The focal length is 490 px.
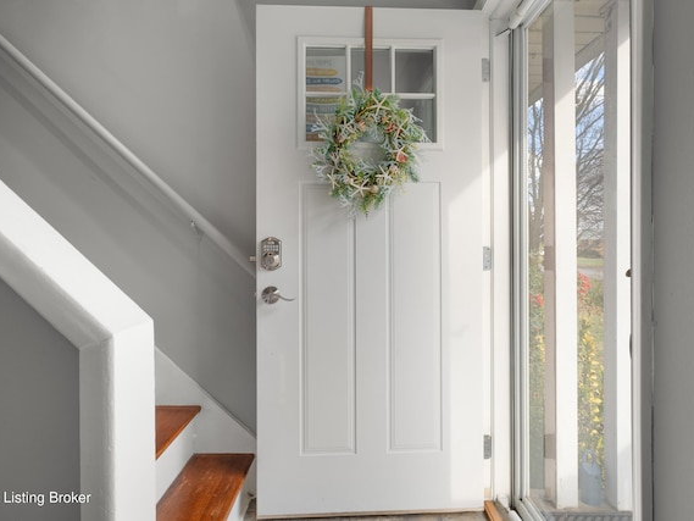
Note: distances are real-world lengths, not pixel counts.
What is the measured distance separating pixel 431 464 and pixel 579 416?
2.32 feet

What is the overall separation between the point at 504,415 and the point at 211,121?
174cm

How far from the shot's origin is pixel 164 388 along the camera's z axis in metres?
2.14

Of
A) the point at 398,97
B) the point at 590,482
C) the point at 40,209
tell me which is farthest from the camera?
the point at 40,209

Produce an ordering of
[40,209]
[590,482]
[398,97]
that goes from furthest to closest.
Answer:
[40,209] → [398,97] → [590,482]

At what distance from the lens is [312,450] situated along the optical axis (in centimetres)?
191

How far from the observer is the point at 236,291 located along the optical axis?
2.17m

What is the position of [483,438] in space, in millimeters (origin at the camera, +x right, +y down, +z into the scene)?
(544, 709, 1963)

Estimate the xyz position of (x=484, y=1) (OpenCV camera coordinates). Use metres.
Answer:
(0.52, -0.98, 1.87)

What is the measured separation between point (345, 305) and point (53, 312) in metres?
1.20

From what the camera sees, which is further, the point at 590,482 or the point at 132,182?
the point at 132,182

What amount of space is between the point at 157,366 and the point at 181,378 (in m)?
0.11

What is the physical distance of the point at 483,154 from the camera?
1.97 m

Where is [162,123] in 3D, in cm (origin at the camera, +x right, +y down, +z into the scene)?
(-81, -60, 217)

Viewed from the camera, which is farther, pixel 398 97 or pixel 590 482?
pixel 398 97

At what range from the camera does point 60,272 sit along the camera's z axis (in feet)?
2.75

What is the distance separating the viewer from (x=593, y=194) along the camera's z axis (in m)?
1.31

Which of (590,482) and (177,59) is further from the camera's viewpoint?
(177,59)

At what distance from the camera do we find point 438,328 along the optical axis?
6.34ft

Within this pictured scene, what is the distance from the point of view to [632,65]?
101 cm

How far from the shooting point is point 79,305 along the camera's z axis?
0.81m

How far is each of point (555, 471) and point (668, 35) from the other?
128cm

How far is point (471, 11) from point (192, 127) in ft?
4.10
